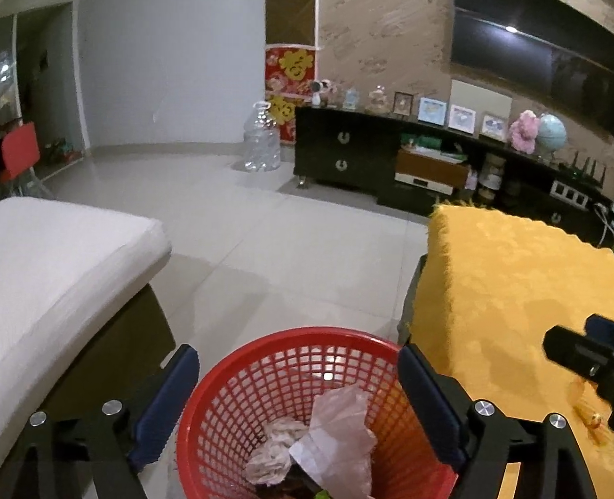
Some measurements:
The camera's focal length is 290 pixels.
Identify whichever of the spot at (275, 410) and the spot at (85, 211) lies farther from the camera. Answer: spot at (85, 211)
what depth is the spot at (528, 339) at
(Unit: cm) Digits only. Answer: 25.6
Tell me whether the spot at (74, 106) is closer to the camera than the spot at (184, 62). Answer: no
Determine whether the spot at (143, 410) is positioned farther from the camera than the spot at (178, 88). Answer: no
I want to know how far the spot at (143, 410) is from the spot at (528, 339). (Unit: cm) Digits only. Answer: 36.6
